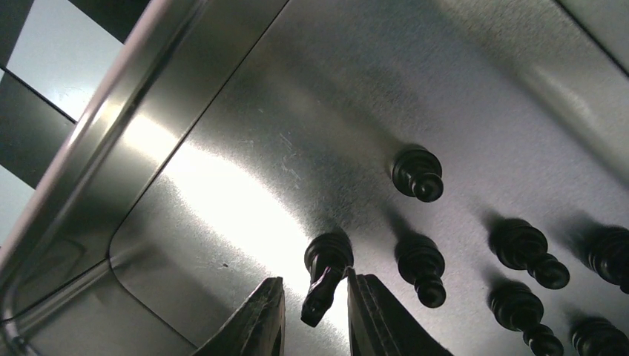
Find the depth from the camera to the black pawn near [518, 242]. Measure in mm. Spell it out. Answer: one hundred one millimetres
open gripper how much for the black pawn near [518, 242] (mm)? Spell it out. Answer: thirteen millimetres
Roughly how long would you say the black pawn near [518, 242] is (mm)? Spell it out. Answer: twenty-six millimetres
